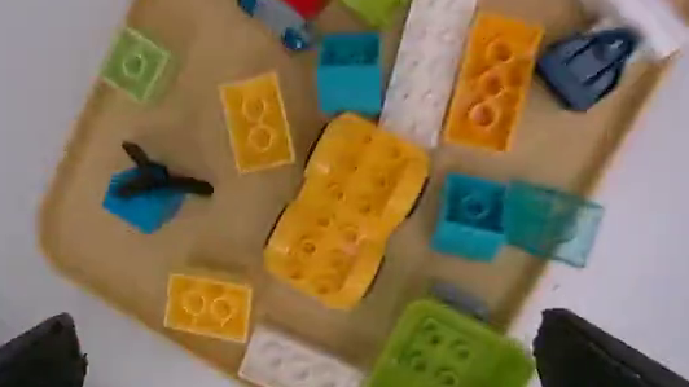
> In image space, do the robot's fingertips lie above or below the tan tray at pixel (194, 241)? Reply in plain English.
In the shot, the robot's fingertips are below the tan tray at pixel (194, 241).
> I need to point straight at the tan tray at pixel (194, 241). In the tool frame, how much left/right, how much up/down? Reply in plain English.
To line the gripper up with the tan tray at pixel (194, 241) in its own frame, it should move 6.9 centimeters to the left and 10.8 centimeters down.
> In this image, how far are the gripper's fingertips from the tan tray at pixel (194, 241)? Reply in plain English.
The straight-line distance between the gripper tips and the tan tray at pixel (194, 241) is 22.3 centimeters.
